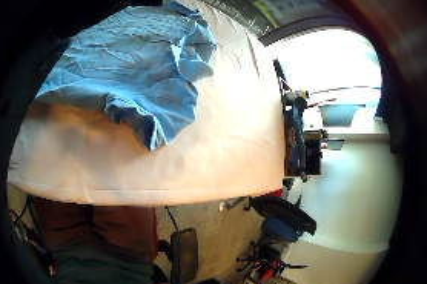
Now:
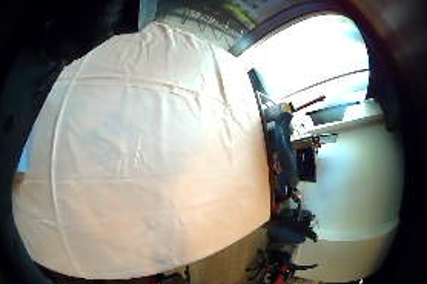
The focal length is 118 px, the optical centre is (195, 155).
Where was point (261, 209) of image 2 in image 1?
[275, 171]
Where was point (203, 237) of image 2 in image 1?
[236, 171]
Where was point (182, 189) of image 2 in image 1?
[225, 117]
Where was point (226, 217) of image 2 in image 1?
[253, 162]
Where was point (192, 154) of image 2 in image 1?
[234, 95]
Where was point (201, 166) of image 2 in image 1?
[240, 108]
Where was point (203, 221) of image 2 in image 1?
[237, 155]
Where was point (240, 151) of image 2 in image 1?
[266, 113]
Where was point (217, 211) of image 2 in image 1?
[248, 152]
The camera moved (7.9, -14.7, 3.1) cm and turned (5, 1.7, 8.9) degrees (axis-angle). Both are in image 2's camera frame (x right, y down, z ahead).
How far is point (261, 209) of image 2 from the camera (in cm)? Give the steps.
Same point in image 1: (275, 171)
Lens distortion: too large to triangulate
Depth ≈ 40.1 cm
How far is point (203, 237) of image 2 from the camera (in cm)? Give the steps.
Same point in image 1: (236, 171)
Lens distortion: too large to triangulate
Depth ≈ 24.9 cm
